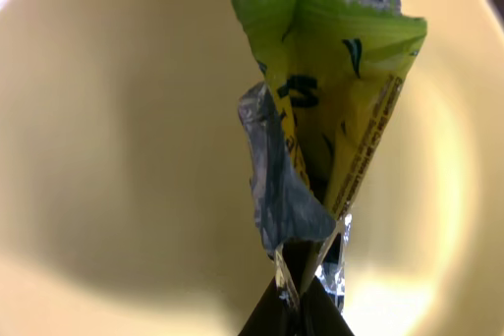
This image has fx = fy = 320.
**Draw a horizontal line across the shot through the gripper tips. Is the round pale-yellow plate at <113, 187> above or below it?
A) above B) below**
A)

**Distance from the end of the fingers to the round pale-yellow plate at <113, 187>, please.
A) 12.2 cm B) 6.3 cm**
B)

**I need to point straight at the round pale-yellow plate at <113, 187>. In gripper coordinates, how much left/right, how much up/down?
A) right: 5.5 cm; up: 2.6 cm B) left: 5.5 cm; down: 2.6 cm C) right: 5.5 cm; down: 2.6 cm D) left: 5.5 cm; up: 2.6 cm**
D)

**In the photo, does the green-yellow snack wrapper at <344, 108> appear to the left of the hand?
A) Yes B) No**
B)

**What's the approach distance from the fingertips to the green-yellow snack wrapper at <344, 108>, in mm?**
8 mm

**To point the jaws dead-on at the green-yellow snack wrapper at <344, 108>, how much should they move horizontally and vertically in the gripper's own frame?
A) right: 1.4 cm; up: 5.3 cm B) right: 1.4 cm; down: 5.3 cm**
A)

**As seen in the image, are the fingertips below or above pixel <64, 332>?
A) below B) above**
B)

